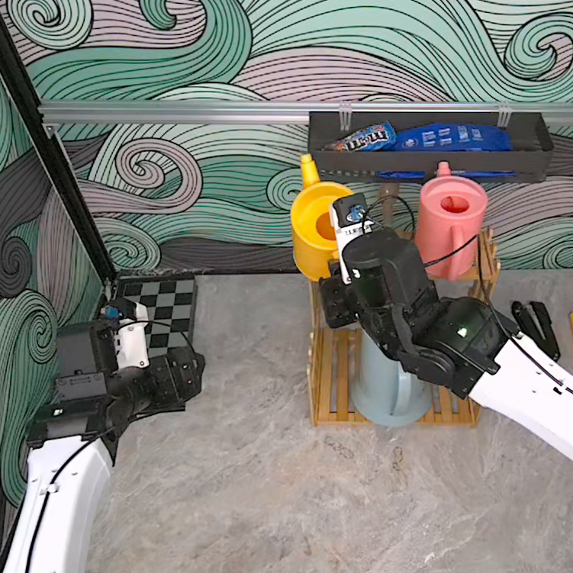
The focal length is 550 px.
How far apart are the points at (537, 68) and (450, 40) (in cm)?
16.0
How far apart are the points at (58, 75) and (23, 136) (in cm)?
12.5
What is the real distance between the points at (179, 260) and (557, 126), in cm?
83.3
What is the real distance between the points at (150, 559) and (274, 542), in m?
0.188
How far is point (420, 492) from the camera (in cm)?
91.6
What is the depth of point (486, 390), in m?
0.490
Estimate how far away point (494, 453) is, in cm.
95.5
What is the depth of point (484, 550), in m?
0.851
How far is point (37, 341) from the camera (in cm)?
100.7
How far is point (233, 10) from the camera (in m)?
0.861
